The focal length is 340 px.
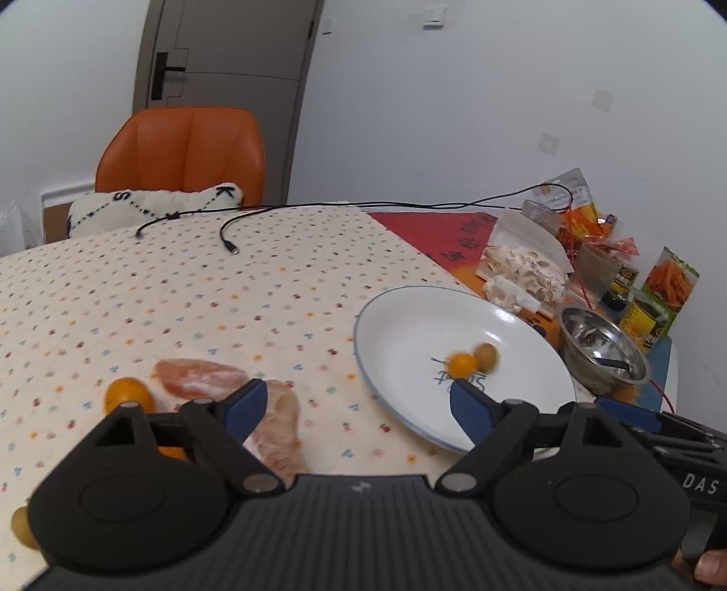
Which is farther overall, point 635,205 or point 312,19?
point 312,19

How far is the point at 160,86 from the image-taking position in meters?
1.084

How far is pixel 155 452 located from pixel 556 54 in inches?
40.99

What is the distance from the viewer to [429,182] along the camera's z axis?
1062 millimetres

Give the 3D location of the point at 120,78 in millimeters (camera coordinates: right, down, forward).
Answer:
(-1060, -988, 942)

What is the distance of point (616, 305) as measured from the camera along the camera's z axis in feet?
1.733

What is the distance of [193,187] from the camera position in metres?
0.783

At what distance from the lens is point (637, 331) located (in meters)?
0.367

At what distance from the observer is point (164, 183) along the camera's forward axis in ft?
2.461

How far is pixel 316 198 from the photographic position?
1.608 m

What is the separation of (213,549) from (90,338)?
0.290 metres

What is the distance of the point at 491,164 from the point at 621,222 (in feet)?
1.347

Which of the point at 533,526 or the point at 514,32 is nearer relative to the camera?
the point at 533,526

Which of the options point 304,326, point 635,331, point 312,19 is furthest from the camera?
point 312,19

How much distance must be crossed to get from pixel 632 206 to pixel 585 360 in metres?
0.568

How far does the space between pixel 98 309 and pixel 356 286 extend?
11.40 inches

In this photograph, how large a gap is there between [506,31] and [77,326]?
1.157 meters

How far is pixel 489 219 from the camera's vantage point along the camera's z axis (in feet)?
2.678

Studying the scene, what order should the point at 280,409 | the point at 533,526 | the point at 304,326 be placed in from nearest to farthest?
the point at 533,526, the point at 280,409, the point at 304,326

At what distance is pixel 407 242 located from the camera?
53.3 cm

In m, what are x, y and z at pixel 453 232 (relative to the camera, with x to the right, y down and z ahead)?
(0.184, -0.143, 0.653)

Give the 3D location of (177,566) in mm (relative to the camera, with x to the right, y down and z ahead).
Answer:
(-28, 40, 34)
